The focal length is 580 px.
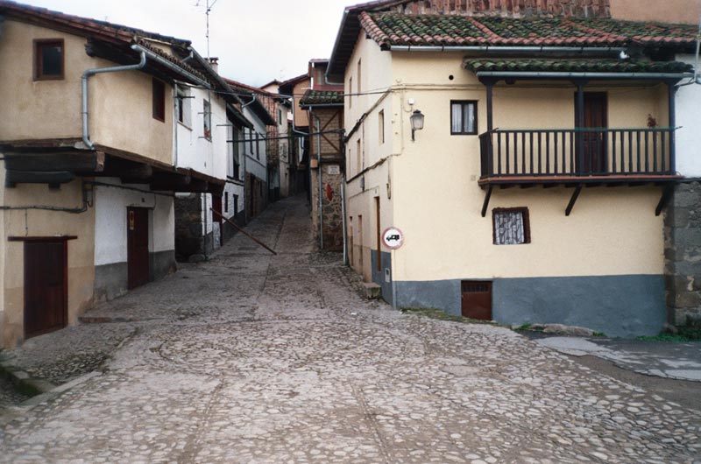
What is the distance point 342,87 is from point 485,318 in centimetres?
1654

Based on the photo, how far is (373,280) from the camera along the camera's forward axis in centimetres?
1508

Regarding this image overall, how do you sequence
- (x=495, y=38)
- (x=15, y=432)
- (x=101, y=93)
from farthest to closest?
(x=495, y=38) > (x=101, y=93) > (x=15, y=432)

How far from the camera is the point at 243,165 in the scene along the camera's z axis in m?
28.2

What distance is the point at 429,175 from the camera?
40.7 feet

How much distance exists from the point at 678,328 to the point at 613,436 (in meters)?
8.56

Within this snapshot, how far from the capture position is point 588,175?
12.3 metres

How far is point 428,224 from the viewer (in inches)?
491

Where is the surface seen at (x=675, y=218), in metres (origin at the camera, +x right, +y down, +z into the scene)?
(7.09, -0.30, 12.69)

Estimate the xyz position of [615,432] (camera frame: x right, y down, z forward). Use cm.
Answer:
(264, 199, 579)

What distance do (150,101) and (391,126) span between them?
5.15 meters

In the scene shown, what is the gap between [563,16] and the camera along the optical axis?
15.3 meters

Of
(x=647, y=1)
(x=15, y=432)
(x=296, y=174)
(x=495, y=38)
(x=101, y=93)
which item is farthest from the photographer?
(x=296, y=174)

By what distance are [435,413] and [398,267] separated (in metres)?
6.28

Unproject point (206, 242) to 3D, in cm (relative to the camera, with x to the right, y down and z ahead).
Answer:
(-518, 36, 2088)

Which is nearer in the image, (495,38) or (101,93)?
(101,93)

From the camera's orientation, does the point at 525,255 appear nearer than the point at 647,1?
Yes

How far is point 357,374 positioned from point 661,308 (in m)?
8.75

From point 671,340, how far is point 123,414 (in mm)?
11487

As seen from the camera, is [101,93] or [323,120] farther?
[323,120]

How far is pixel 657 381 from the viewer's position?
7.95m

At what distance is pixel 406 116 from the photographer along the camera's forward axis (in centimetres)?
1236

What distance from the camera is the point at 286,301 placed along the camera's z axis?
13.5 meters
